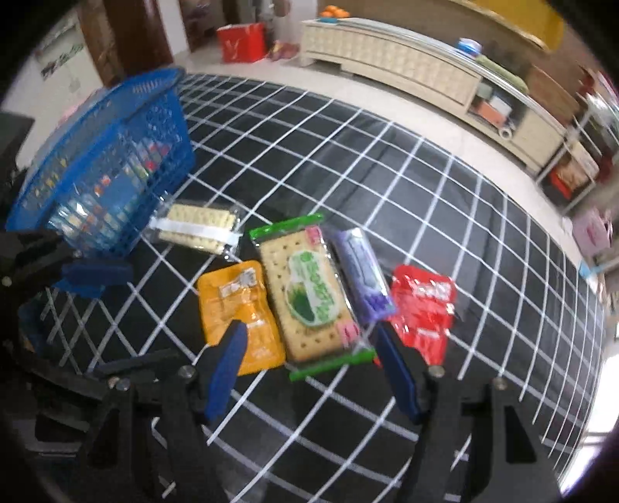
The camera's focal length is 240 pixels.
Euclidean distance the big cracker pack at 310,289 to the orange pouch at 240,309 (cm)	5.9
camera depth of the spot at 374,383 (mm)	168
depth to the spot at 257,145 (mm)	269
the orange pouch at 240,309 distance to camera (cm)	18.5
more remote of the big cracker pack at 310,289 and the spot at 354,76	spot at 354,76
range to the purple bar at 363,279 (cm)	18.1
